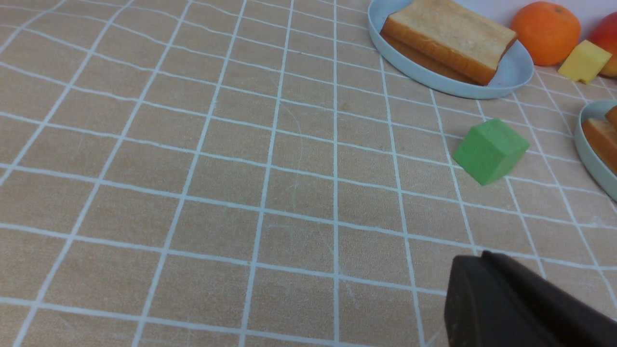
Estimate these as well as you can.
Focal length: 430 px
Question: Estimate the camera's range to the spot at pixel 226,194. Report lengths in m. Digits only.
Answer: 0.255

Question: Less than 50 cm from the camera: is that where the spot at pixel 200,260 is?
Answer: Yep.

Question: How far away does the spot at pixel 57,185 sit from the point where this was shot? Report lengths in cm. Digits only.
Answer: 23.1

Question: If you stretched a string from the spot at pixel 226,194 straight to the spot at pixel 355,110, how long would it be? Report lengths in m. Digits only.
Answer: 0.146

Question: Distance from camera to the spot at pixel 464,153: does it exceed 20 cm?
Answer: Yep.

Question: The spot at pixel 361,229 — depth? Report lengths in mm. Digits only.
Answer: 262

